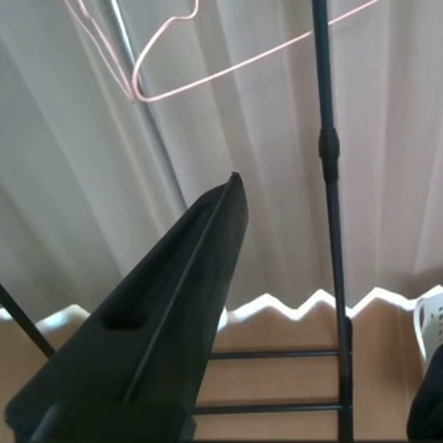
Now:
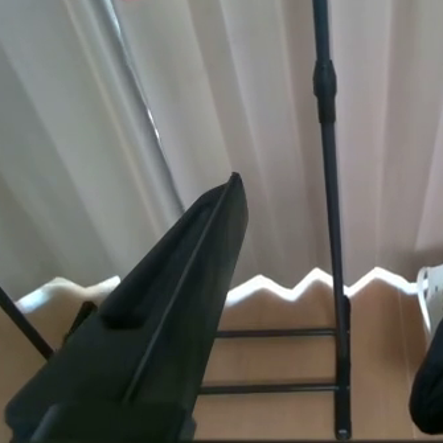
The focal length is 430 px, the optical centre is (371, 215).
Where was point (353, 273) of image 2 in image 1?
[355, 293]
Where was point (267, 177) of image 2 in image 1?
[274, 211]
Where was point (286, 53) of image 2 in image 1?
[291, 102]
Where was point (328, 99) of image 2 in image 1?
[332, 162]
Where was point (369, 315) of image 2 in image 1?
[370, 335]
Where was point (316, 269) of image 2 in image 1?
[320, 290]
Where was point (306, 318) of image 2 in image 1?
[310, 338]
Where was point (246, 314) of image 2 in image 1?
[253, 332]
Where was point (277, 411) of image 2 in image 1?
[283, 429]
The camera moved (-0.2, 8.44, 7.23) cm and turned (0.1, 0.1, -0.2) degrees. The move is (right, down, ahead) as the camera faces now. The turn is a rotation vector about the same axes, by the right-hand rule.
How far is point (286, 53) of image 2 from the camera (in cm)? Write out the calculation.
Same point in image 1: (291, 102)
Lens distortion: small
With the camera's turn undone = (291, 102) rotated by (-0.1, -0.1, 0.2) degrees = (291, 102)
Shift in y = 102 − 53 = 49 px
Pixels from centre = 102 − 215 = -113 px
Depth = (focal length × move down − pixels from centre × move ahead) / shift = (430 × 8.44 − (-113) × 7.23) / 49 = (3629.2 − (-816.99)) / 49 = 4446.19 / 49 = 90.7 cm
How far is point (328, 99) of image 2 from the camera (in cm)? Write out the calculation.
Same point in image 1: (332, 162)
Lens distortion: small
With the camera's turn undone = (332, 162) rotated by (-0.1, -0.1, 0.2) degrees = (331, 163)
Shift in y = 163 − 99 = 64 px
Pixels from centre = 163 − 215 = -52 px
Depth = (focal length × move down − pixels from centre × move ahead) / shift = (430 × 8.44 − (-52) × 7.23) / 64 = (3629.2 − (-375.96)) / 64 = 4005.16 / 64 = 62.6 cm
